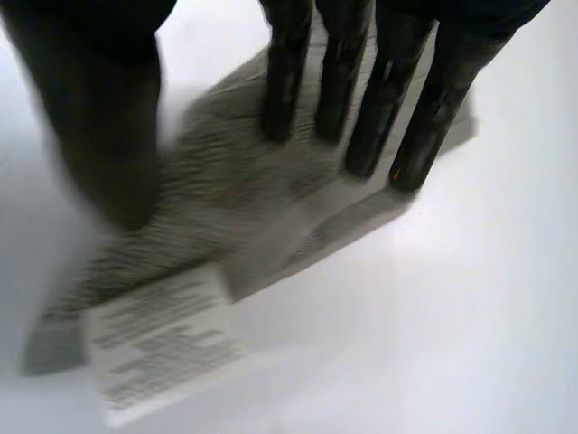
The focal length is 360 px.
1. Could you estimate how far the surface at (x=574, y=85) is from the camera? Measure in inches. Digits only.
21.1
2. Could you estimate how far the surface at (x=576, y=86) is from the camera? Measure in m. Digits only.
0.538
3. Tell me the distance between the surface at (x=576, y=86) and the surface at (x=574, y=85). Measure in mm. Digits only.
4
